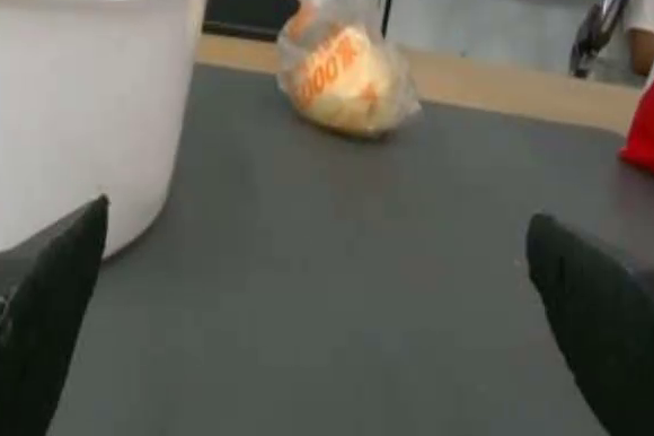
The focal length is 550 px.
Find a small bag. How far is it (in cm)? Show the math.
Position in the image: (343, 75)
Endpoints: (280, 59), (374, 9)
Span in pixels = √((374 − 280)² + (59 − 9)²) = 106 px
True span ≈ 7.8 cm
Depth = focal length × true span ÷ span in pixels = 550 × 7.8 ÷ 106 = 40.5 cm
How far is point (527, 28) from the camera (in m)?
3.09
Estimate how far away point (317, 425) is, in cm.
18.1
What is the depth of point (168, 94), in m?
0.23
